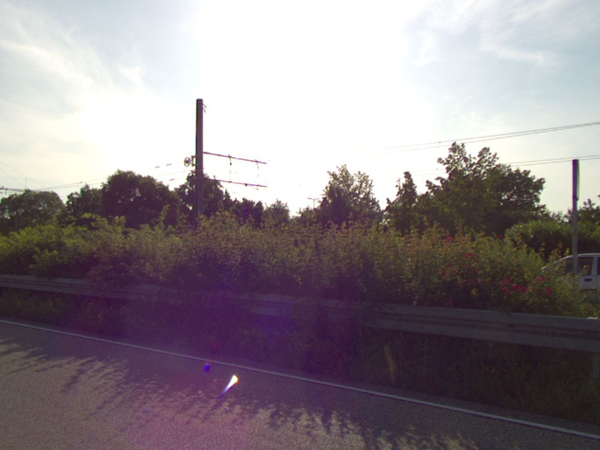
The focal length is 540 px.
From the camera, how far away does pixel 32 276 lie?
35.6 ft

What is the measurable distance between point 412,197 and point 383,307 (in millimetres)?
51474

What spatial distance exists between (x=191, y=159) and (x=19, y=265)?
20236mm

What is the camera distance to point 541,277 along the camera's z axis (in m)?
6.02

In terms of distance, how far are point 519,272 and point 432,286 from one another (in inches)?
57.9

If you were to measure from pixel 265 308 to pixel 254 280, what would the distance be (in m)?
0.45

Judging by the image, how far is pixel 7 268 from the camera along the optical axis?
1144 cm

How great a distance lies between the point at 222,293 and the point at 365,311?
2326mm

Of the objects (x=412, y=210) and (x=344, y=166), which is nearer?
(x=412, y=210)

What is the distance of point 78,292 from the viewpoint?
988 centimetres

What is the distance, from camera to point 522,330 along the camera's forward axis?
18.4 feet

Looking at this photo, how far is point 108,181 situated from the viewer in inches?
1970

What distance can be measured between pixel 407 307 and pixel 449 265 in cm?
69

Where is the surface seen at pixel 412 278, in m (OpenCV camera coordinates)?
(1.30, 0.62, 6.58)

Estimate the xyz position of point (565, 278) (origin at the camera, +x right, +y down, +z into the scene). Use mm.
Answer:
(3294, 651, 7282)

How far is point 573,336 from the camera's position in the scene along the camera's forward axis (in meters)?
5.34

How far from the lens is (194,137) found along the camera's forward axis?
30681 mm

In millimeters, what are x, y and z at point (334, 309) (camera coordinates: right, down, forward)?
(416, 1009, 6791)

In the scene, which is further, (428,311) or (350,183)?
(350,183)

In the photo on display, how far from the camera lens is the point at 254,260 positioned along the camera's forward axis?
8.01m

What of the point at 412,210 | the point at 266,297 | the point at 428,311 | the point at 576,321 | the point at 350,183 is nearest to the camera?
the point at 576,321

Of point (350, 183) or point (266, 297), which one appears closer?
point (266, 297)

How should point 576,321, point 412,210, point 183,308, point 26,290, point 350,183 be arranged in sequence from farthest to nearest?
point 350,183
point 412,210
point 26,290
point 183,308
point 576,321
